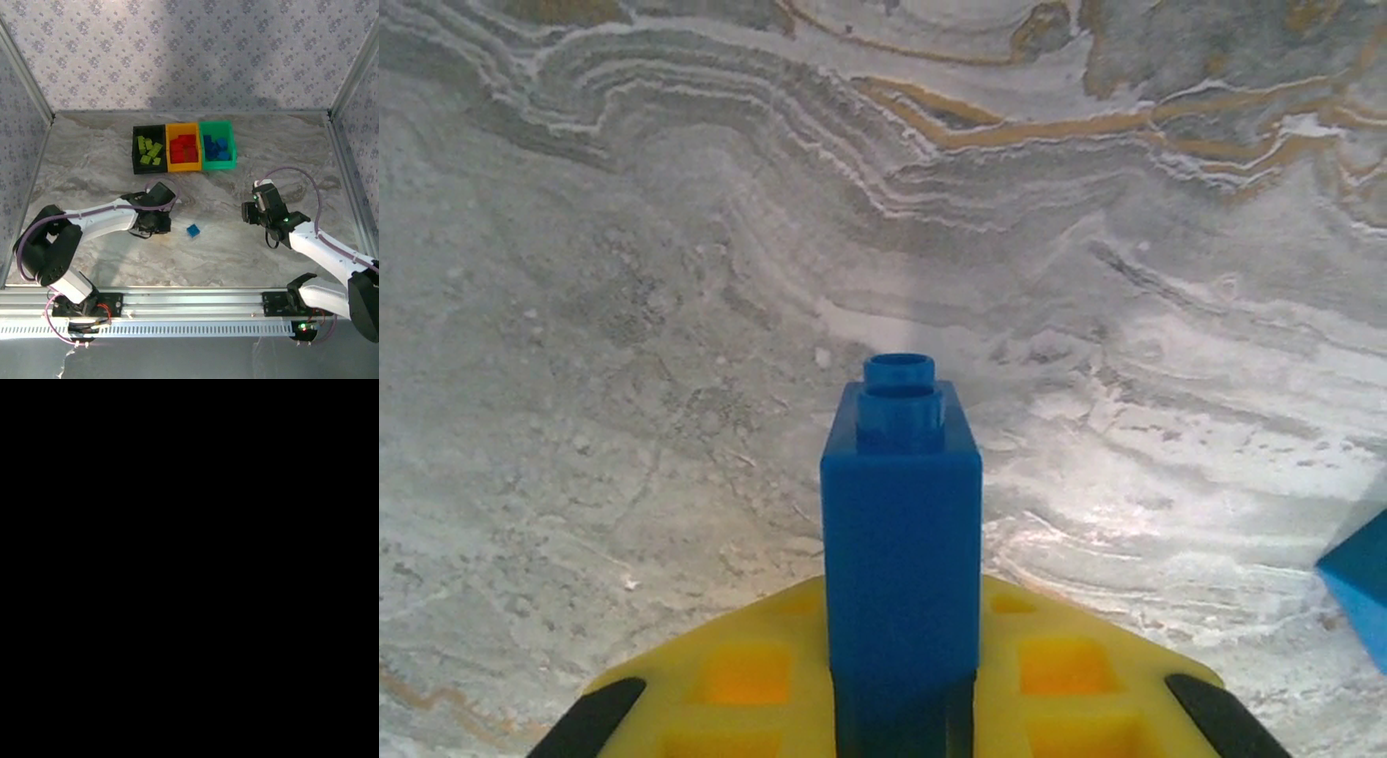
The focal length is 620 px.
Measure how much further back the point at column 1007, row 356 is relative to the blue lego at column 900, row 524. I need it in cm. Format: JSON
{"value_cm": 3.6}

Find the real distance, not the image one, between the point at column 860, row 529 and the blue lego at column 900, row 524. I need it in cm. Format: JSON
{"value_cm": 0.4}

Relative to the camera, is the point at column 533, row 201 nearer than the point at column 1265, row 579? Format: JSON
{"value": true}

